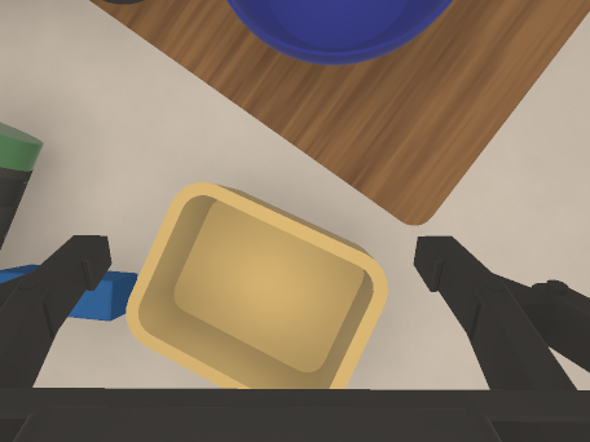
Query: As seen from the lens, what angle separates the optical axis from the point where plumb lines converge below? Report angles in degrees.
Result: 5 degrees
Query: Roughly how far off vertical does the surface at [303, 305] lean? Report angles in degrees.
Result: 90 degrees
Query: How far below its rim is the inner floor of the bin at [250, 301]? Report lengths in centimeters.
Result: 4.2 cm
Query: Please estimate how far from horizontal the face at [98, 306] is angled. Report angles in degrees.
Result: 0 degrees
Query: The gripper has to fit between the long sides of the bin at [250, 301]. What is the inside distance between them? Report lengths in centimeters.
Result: 6.4 cm
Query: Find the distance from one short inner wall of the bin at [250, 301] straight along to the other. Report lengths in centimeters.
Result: 8.5 cm
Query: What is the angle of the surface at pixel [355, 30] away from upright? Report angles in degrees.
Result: 90 degrees
